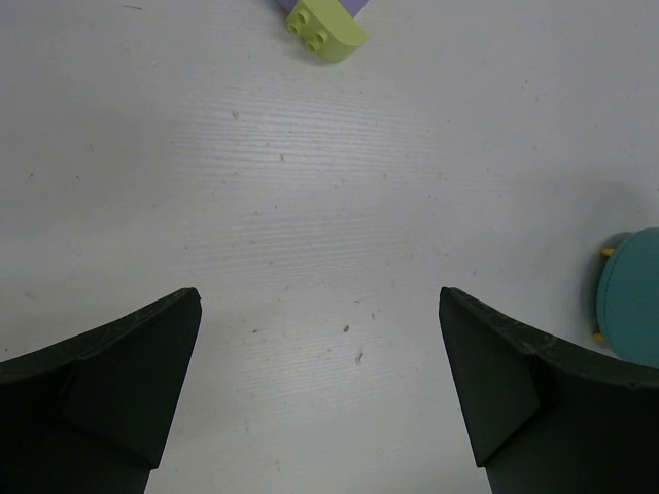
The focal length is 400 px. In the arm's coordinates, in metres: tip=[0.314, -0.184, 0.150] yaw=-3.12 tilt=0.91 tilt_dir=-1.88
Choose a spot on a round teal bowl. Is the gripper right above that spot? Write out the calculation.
Round teal bowl: pixel (628, 290)
Where the gripper would land: (247, 268)
Error right in the picture ≈ 0.336 m
Error up in the picture ≈ -0.032 m
Picture right, in the arm's axes = (cos(yaw), sin(yaw)) = (cos(-3.12), sin(-3.12)) = (-1.000, -0.022)
Picture up, in the arm's axes = (-sin(yaw), cos(yaw)) = (0.022, -1.000)
Move = error right × picture right + error up × picture up = 0.336 × (-1.000, -0.022) + (-0.032) × (0.022, -1.000) = (-0.337, 0.025) m
New position = tip + move = (0.314, -0.184) + (-0.337, 0.025) = (-0.023, -0.159) m
Distance to move = √((-0.337)² + 0.025²) = 0.338 m
Lined up (within 0.02 m)? 0.338 ≥ 0.02, so no
